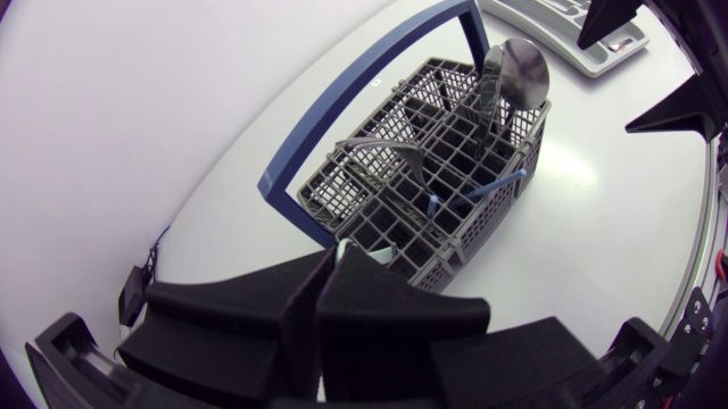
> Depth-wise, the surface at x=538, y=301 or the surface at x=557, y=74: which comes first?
Pretty sure it's the surface at x=538, y=301.
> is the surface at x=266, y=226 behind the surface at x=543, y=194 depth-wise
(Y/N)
Y.
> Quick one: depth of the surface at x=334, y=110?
I'd estimate 0.136 meters.
